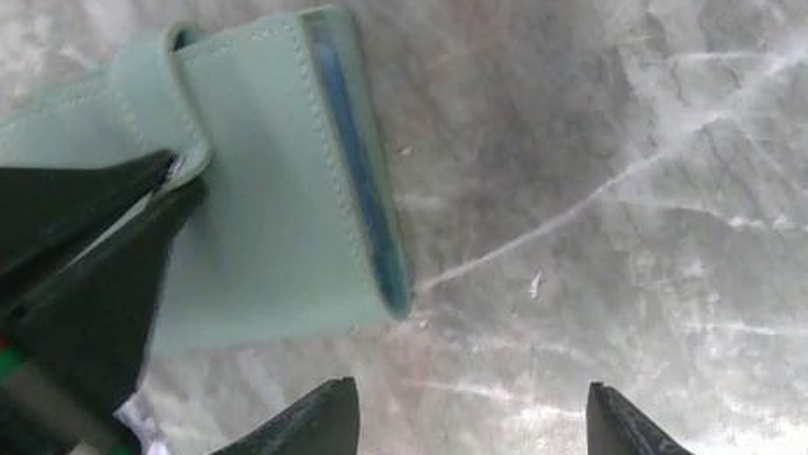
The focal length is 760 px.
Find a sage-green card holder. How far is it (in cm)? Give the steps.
Pixel: (243, 97)
Opposite edges: (168, 30), (231, 344)
Span in pixels = sqrt((231 - 168)^2 + (344 - 30)^2) = 320 px
True span ≈ 8.1 cm
Distance = focal length * true span / span in pixels = 760 * 8.1 / 320 = 19.2 cm
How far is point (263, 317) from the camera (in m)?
0.199
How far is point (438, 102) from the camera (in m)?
0.180
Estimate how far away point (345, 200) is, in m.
0.179
